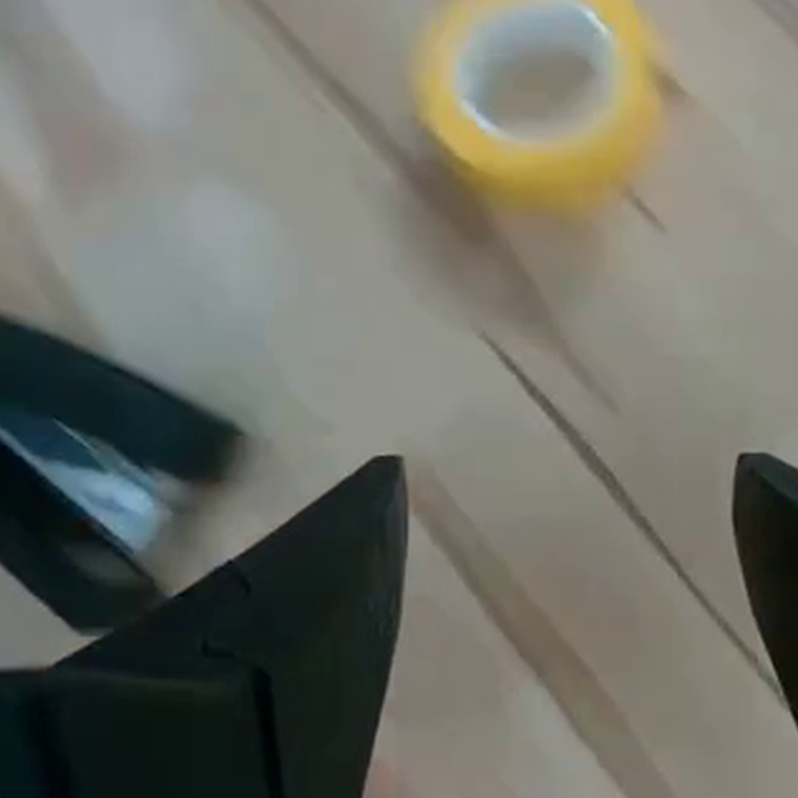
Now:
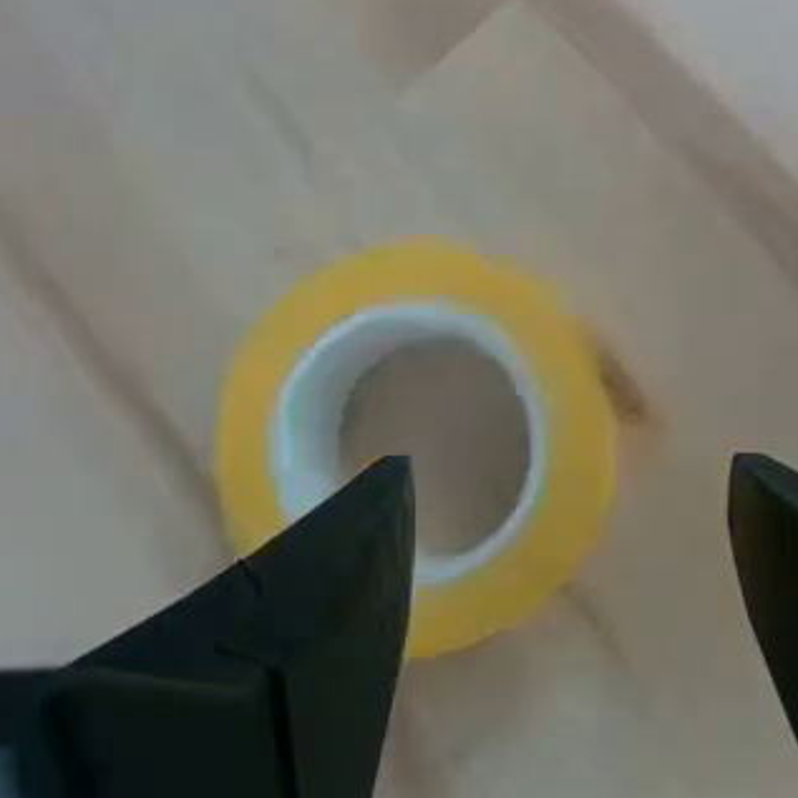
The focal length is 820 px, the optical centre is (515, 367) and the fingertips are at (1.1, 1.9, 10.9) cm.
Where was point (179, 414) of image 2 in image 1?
[369, 97]
